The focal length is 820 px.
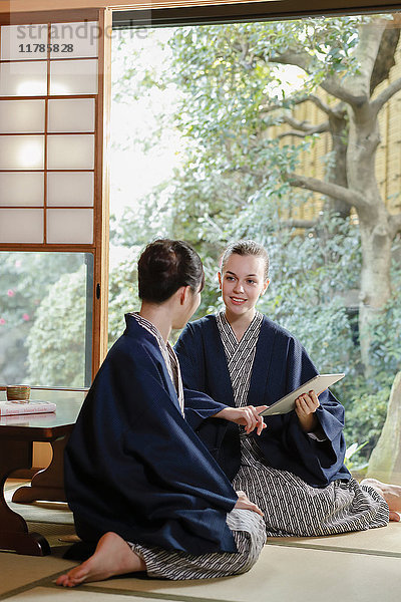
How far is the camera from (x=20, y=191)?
16.5ft

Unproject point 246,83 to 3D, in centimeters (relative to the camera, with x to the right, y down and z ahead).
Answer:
(36, -173, 648)

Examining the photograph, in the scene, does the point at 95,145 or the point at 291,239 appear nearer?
the point at 95,145

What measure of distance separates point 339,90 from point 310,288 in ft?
4.99

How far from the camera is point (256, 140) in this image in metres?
6.55

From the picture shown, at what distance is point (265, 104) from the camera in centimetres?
649

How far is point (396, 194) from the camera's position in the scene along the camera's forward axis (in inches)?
242

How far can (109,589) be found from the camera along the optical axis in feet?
8.09

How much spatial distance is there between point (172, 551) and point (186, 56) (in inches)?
196

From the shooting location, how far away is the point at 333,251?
630 cm

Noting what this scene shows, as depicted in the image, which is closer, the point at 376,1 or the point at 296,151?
the point at 376,1

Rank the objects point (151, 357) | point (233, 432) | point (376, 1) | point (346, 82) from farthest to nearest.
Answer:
point (346, 82) → point (376, 1) → point (233, 432) → point (151, 357)

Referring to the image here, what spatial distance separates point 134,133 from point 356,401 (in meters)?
2.97

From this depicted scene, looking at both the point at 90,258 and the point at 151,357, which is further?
the point at 90,258

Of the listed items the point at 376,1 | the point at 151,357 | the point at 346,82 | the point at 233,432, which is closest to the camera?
the point at 151,357

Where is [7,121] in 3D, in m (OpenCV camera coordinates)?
(-1.20, -1.11, 5.07)

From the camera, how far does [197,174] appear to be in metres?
6.85

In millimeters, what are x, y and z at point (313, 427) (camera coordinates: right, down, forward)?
(470, 529, 3402)

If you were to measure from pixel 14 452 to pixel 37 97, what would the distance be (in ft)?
8.84

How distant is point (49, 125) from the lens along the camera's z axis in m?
4.98

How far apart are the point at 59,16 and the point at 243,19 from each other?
3.62 ft

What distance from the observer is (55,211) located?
496 cm

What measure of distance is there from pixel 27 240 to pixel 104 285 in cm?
65
